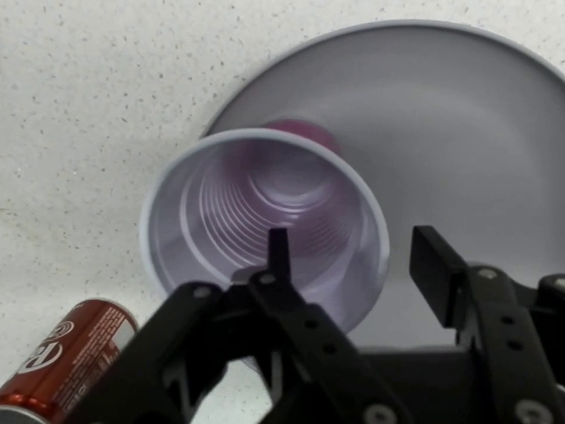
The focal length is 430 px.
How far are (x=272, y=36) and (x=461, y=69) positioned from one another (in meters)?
0.105

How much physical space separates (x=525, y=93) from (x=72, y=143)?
27.4cm

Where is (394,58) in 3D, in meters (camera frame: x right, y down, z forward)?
(0.061, -0.084, 0.236)

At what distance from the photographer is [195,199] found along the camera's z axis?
0.198 m

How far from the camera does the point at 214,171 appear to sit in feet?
0.688

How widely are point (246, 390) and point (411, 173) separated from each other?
0.706ft

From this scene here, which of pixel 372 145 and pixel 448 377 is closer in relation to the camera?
pixel 448 377

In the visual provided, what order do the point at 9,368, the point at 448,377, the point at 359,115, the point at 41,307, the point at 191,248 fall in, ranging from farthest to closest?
the point at 9,368 > the point at 41,307 > the point at 359,115 > the point at 191,248 > the point at 448,377

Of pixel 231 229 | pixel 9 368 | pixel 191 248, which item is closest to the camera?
pixel 191 248

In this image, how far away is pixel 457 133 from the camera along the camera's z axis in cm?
25.0

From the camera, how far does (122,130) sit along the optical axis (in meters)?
0.272

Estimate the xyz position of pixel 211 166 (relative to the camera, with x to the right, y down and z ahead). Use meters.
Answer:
(-0.034, -0.022, 0.202)

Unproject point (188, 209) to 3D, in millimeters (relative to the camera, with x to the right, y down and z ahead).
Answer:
(-42, -1, 193)

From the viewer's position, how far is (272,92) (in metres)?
0.248

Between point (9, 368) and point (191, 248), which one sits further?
point (9, 368)

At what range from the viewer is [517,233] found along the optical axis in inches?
10.56

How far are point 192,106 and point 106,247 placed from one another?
0.124 m

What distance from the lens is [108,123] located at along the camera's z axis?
27.1cm

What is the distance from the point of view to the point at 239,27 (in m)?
0.241

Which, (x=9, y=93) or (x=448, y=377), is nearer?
(x=448, y=377)

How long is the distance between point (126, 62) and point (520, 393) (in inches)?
10.07

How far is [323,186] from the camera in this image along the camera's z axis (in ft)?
0.878

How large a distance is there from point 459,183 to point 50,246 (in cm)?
28.4
